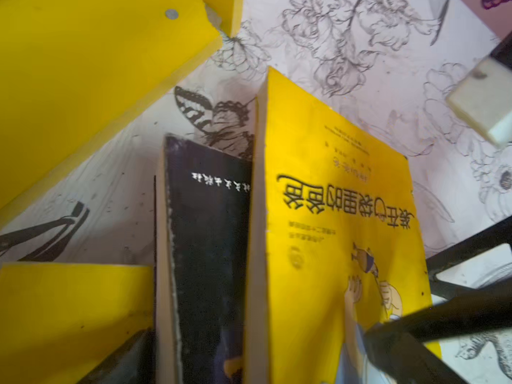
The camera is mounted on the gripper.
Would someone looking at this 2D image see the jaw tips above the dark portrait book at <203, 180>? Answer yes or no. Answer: No.
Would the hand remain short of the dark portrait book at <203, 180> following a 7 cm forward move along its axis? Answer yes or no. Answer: No.
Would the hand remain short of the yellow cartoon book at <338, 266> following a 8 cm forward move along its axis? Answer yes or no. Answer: No.
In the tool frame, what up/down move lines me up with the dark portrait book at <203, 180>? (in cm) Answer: Up: 5.0 cm.
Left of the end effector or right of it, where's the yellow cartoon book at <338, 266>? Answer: Right.
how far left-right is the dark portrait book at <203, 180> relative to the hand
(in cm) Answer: Left: 2.9 cm.
